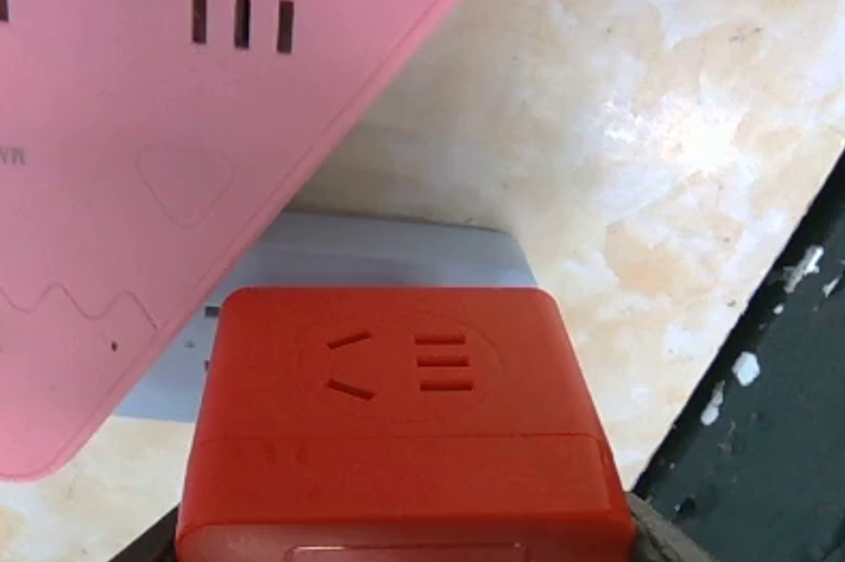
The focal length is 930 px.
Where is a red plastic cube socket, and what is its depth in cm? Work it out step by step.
Location: (408, 520)
Opposite edges: (178, 539), (631, 533)
Size in pixels = sqrt((631 - 178)**2 + (539 - 533)**2) = 453 px
Real size ~ 5.7 cm
Distance = focal length * real size / size in pixels = 930 * 5.7 / 453 = 11.7 cm
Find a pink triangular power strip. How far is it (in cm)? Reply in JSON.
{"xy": [3, 86], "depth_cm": 14.1}
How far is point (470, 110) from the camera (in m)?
0.189
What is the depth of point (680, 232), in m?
0.208
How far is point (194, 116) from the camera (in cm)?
14.4
